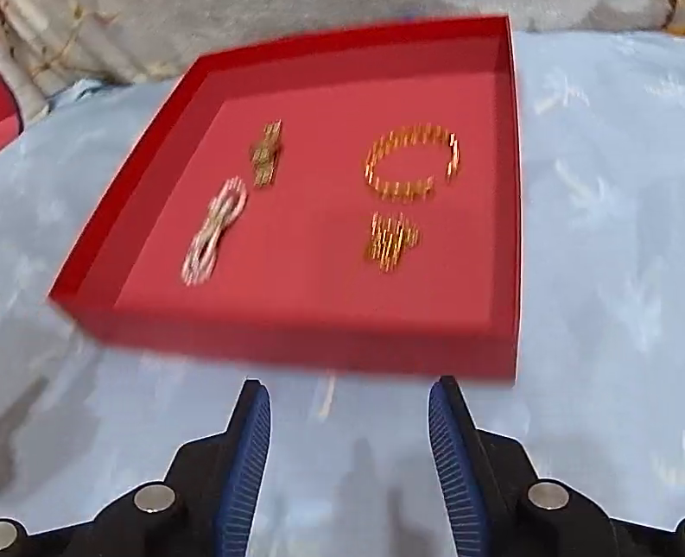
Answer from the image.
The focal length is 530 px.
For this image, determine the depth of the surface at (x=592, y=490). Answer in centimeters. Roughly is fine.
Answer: 18
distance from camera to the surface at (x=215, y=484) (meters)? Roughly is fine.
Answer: 0.08
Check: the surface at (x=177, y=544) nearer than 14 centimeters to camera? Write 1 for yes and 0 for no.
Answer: 1
